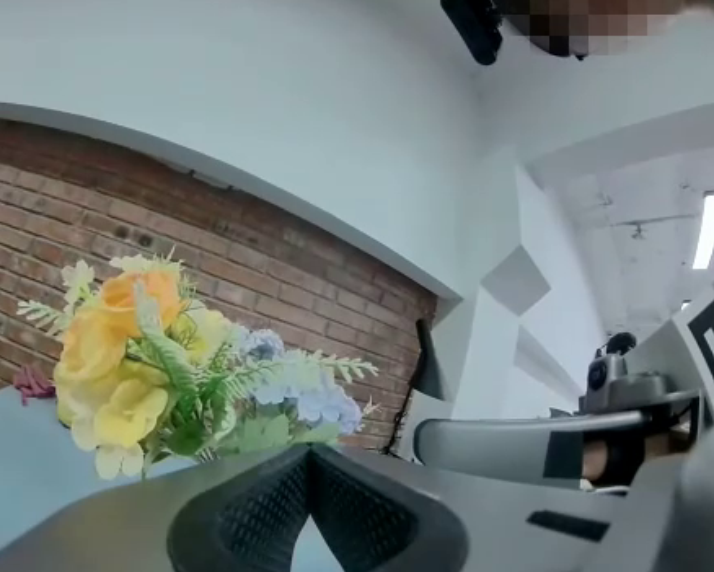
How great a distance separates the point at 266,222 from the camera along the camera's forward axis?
70.1cm

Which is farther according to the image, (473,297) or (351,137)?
(473,297)

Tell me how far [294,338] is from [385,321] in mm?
359

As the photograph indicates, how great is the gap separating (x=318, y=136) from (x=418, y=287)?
668 millimetres

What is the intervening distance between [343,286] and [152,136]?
0.691 meters

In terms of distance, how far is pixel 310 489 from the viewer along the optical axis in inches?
3.26

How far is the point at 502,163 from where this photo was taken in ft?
3.473

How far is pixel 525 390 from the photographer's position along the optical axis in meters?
1.709

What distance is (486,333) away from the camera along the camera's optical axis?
95.4 cm

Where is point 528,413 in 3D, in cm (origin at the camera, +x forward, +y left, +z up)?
(175.5, -149.4, -99.1)

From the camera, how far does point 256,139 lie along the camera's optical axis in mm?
576

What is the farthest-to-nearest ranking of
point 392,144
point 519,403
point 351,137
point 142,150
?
1. point 519,403
2. point 392,144
3. point 351,137
4. point 142,150

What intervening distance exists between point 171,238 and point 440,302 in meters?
1.009

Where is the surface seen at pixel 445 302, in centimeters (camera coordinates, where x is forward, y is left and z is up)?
(103.6, -37.5, -6.2)

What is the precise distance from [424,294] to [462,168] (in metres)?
0.637

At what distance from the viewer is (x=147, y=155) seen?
1.698ft

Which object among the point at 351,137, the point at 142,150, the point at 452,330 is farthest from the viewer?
the point at 452,330

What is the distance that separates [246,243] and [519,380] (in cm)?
198.3

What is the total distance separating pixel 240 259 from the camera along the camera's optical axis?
643 millimetres

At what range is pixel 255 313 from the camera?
646mm

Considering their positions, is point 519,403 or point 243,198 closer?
point 243,198

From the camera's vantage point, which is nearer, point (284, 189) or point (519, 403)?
point (284, 189)

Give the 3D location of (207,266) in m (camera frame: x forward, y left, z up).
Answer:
(0.588, 0.397, 0.064)
